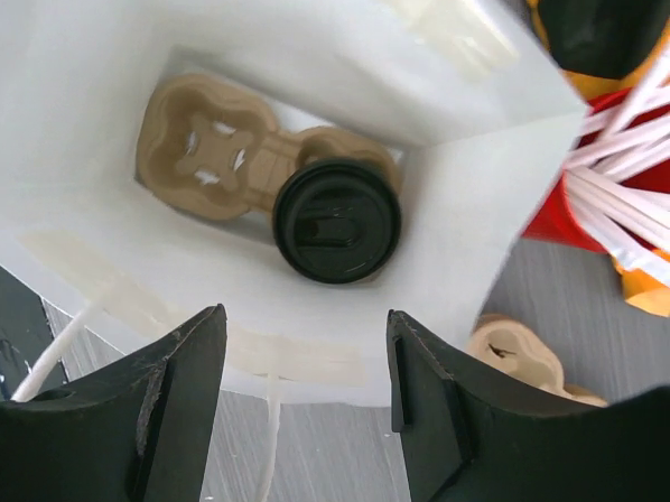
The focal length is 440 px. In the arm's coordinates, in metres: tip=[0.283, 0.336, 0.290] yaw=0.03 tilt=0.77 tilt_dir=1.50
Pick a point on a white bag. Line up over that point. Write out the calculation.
White bag: at (58, 74)
Where the gripper would land: (287, 268)
Gap right in the image ≈ -0.109 m
Gap up in the image ≈ 0.098 m
Image right, in the arm's axes = (cos(yaw), sin(yaw)) = (cos(0.03), sin(0.03)) = (1.000, 0.030)
Image up, in the arm's axes = (-sin(yaw), cos(yaw)) = (-0.030, 1.000)
Move = gap right × image right + gap up × image up = -0.109 × (1.000, 0.030) + 0.098 × (-0.030, 1.000) = (-0.112, 0.095) m
New position = tip + move = (0.283, 0.336) + (-0.112, 0.095) = (0.171, 0.431) m
Length of the move = √((-0.112)² + 0.095²) = 0.147 m
Lined up before the move (within 0.02 m)? 0.147 ≥ 0.02, so no
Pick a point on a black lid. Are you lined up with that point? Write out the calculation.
Black lid: at (337, 212)
Where the gripper would land: (287, 268)
Gap right in the image ≈ 0.033 m
Gap up in the image ≈ 0.037 m
Image right, in the arm's axes = (cos(yaw), sin(yaw)) = (cos(0.03), sin(0.03)) = (1.000, 0.030)
Image up, in the arm's axes = (-sin(yaw), cos(yaw)) = (-0.030, 1.000)
Move = gap right × image right + gap up × image up = 0.033 × (1.000, 0.030) + 0.037 × (-0.030, 1.000) = (0.032, 0.038) m
New position = tip + move = (0.283, 0.336) + (0.032, 0.038) = (0.315, 0.374) m
Length of the move = √(0.032² + 0.038²) = 0.050 m
Lined up (within 0.02 m)? 0.050 ≥ 0.02, so no
